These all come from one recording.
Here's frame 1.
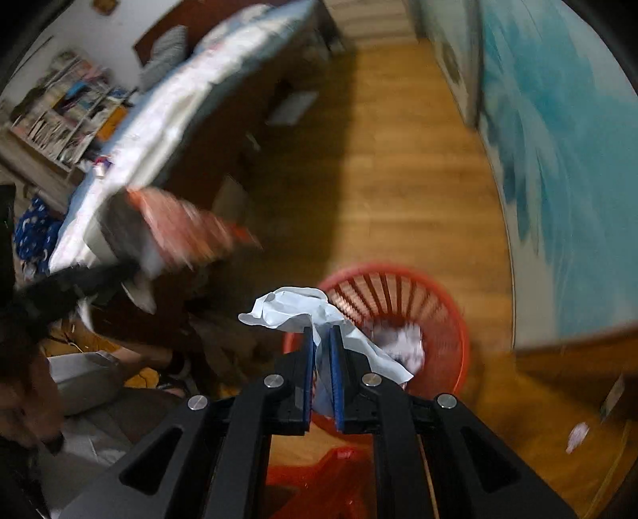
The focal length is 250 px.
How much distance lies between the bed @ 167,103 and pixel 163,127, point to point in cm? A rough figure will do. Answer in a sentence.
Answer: As the crow flies, the bed @ 167,103 to pixel 163,127 is 12 cm.
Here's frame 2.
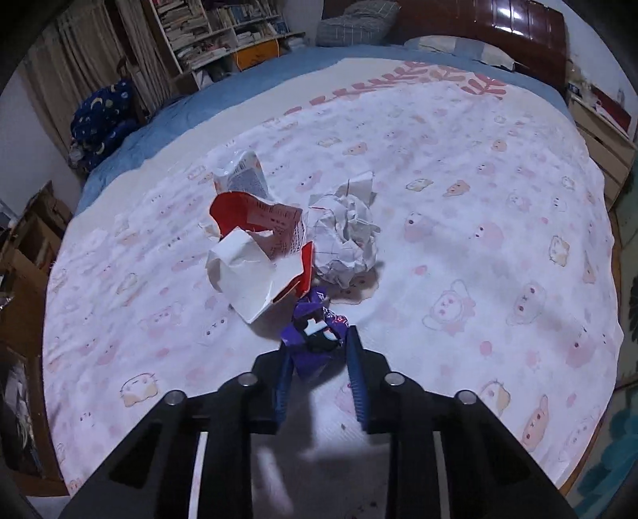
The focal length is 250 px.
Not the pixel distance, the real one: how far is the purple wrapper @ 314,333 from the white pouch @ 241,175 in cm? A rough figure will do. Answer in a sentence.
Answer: As the crow flies, the purple wrapper @ 314,333 to the white pouch @ 241,175 is 15 cm.
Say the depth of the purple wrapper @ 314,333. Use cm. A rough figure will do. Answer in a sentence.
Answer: The distance between the lens and the purple wrapper @ 314,333 is 11 cm.
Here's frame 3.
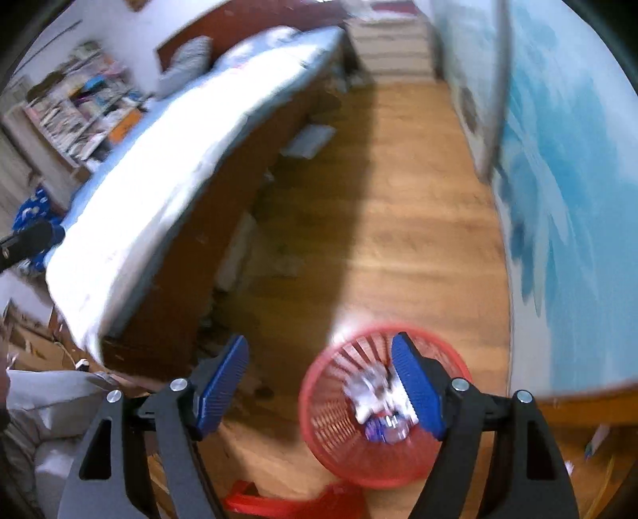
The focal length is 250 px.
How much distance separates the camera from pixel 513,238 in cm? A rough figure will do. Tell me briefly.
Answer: Looking through the camera, pixel 513,238 is about 54 cm away.
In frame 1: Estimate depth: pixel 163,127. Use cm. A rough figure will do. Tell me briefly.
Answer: The camera sees pixel 163,127 at a depth of 33 cm.
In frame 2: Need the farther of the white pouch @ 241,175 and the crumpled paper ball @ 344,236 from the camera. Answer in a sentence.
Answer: Seen from the camera, of the white pouch @ 241,175 and the crumpled paper ball @ 344,236 the further one is the white pouch.
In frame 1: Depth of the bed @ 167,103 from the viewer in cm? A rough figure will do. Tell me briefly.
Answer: The bed @ 167,103 is at a depth of 37 cm.
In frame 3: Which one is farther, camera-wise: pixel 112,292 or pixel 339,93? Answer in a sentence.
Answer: Between pixel 112,292 and pixel 339,93, the one lying at greater depth is pixel 339,93.
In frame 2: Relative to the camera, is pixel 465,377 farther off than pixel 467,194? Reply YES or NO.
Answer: NO
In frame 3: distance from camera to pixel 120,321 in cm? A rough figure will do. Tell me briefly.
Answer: Pixel 120,321 is at a depth of 25 cm.
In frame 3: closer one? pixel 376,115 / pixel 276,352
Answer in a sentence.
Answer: Comparing pixel 376,115 with pixel 276,352, the nearer to the camera is pixel 276,352.
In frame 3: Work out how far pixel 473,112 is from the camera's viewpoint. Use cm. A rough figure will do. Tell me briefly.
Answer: The camera is separated from pixel 473,112 by 68 cm.
